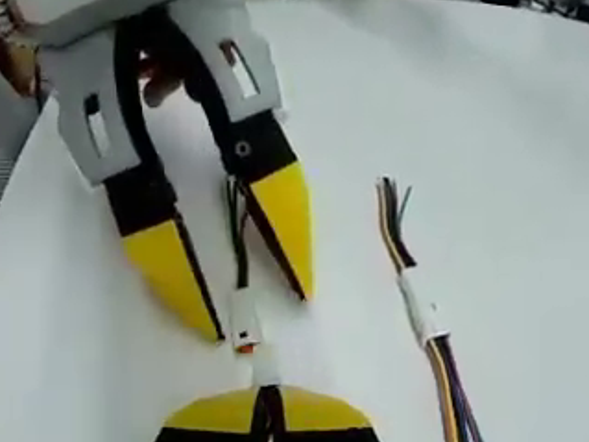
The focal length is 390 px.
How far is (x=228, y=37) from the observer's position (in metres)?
0.139

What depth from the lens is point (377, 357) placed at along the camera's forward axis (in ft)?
0.458

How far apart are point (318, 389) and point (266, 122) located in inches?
3.89

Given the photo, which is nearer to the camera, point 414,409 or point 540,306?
point 414,409

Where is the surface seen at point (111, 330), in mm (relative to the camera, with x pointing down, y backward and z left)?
(46, -145, 75)

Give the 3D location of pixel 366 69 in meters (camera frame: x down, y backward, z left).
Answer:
(-0.135, -0.328, -0.066)

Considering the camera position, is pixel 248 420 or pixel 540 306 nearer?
pixel 248 420

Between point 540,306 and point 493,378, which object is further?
point 540,306

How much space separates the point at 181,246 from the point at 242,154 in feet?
0.131

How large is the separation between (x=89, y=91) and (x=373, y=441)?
0.149m

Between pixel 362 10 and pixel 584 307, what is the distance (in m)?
0.484

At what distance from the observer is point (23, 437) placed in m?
0.106

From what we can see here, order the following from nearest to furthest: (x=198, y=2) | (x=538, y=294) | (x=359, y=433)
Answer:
(x=359, y=433) → (x=198, y=2) → (x=538, y=294)

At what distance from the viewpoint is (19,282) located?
0.159 meters

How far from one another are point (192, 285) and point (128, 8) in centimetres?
10.8

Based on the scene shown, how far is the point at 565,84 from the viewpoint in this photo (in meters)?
0.351

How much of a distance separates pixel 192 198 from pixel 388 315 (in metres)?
0.116

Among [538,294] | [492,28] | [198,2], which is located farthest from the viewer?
[492,28]

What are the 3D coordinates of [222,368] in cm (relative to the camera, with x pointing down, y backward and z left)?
(5.5, -13.6, 2.6)

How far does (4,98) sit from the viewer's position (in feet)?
0.838

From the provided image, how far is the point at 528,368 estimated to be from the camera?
5.19 inches

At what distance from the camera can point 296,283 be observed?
150 mm

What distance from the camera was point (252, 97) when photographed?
0.460 feet
